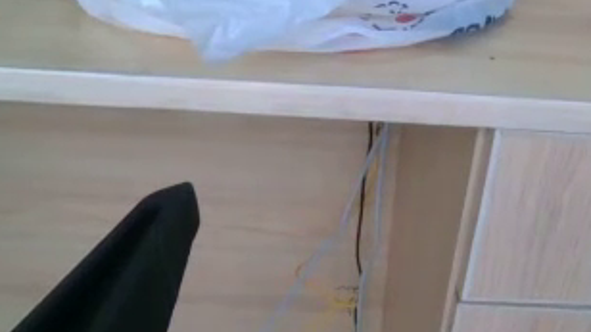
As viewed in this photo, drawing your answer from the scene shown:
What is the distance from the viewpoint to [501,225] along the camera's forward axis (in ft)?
1.210

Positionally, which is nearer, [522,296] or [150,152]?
[522,296]

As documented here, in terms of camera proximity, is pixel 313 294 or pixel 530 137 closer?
pixel 530 137

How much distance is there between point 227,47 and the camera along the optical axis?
30.1cm

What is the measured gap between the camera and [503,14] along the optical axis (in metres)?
0.431

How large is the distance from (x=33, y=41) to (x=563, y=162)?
0.304 m

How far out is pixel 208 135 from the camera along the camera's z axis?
35.88 inches

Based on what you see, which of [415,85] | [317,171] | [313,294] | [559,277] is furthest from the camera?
[313,294]

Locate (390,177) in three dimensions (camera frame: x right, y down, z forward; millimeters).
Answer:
(133, 18, 862)

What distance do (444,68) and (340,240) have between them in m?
0.628

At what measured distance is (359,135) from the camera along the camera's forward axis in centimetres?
87.2

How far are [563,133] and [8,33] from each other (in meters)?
0.315

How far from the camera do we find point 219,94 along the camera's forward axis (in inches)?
13.20

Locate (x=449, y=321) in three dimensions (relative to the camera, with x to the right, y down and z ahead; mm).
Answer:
(108, 110, 421)

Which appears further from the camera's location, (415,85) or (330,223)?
(330,223)

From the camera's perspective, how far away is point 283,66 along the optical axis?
34.7 cm

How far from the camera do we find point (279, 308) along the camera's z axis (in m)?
1.063

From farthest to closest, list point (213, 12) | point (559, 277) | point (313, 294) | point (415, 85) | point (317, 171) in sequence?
point (313, 294), point (317, 171), point (559, 277), point (415, 85), point (213, 12)

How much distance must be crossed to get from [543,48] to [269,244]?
2.211 feet

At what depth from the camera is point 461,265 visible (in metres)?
0.396

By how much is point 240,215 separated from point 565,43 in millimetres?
657

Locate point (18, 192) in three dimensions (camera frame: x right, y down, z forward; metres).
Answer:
(-0.407, 0.045, 1.006)

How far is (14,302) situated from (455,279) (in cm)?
95.7
